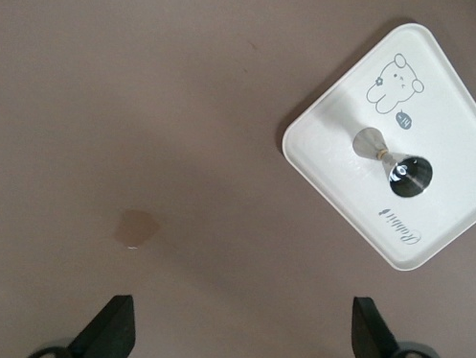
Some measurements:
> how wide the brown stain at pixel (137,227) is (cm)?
about 4.7 centimeters
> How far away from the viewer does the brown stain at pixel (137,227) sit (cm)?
about 48.6 centimeters
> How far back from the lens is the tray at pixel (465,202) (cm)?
about 54.2 centimeters
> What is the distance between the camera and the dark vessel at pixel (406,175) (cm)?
about 37.6 centimeters
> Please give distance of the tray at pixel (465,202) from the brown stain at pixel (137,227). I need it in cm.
about 46.7 centimeters
